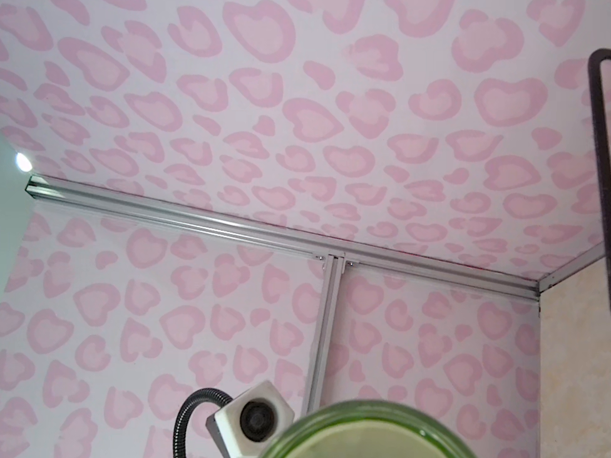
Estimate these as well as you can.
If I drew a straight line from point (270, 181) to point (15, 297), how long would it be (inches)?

19.1 in

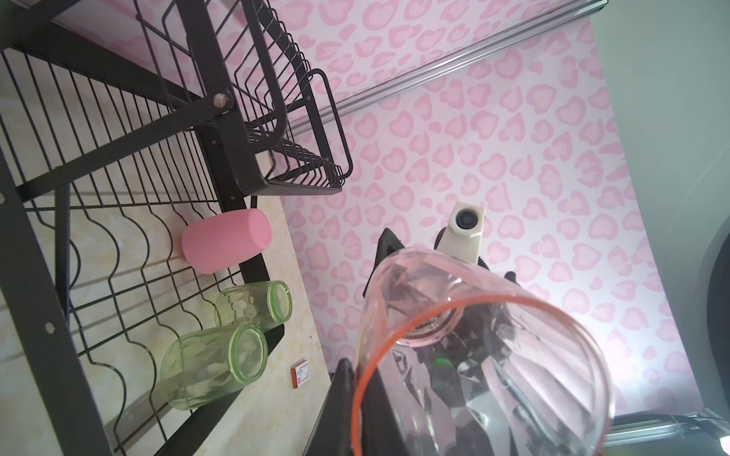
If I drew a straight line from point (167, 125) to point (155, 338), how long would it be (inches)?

10.3 in

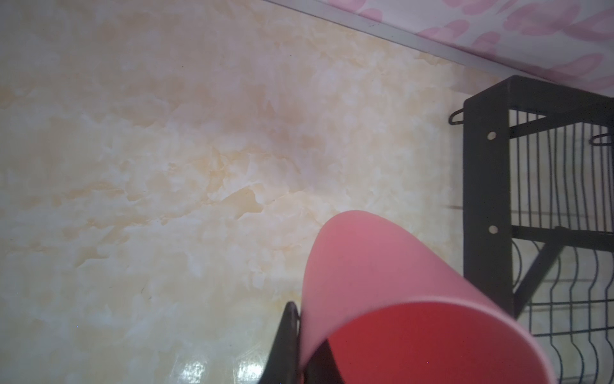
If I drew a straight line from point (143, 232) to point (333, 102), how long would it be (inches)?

9.6 in

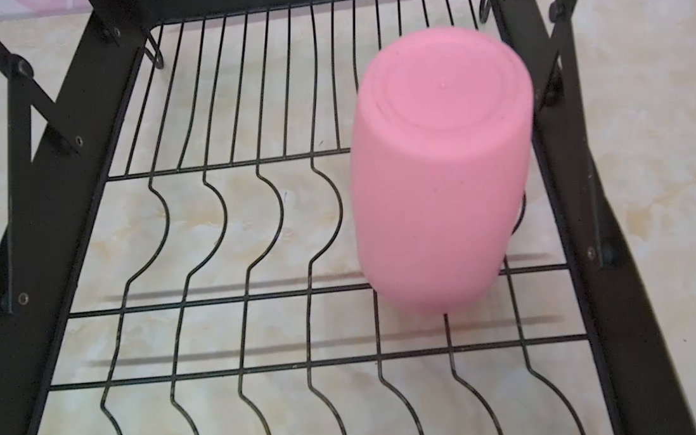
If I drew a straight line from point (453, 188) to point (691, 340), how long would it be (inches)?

7.0 in

